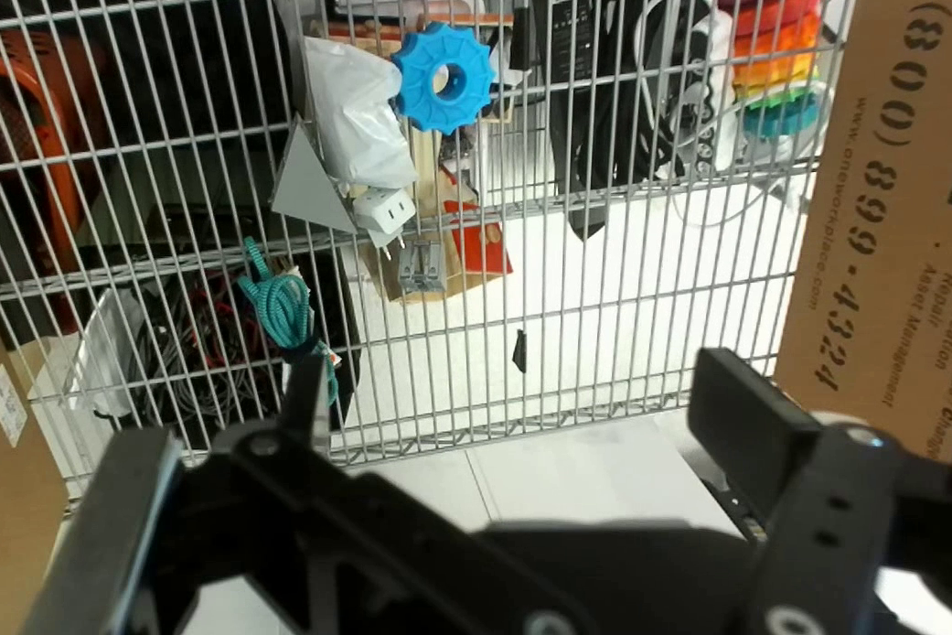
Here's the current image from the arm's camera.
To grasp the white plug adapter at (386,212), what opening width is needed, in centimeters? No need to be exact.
5 centimeters
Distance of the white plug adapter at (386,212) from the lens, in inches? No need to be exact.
22 inches
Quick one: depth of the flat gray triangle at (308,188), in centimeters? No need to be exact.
54 centimeters
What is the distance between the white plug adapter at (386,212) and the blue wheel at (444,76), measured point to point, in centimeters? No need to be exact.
12 centimeters
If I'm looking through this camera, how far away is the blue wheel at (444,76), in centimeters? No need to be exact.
52 centimeters
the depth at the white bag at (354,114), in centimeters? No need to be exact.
50 centimeters
